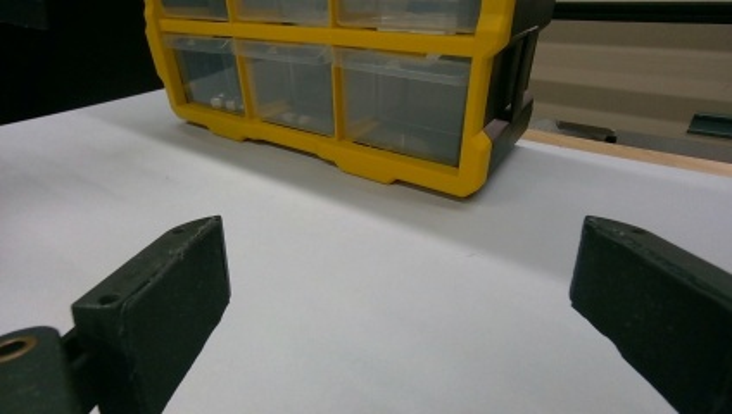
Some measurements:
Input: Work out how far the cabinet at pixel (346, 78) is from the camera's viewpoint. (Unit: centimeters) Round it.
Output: Approximately 31cm.
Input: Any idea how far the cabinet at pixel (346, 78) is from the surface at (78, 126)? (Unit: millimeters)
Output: Somewhere around 384mm.
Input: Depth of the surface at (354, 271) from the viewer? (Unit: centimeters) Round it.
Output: Its depth is about 23cm.
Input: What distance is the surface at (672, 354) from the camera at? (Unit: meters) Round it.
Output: Roughly 0.07m.
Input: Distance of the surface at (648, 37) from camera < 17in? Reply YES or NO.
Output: NO
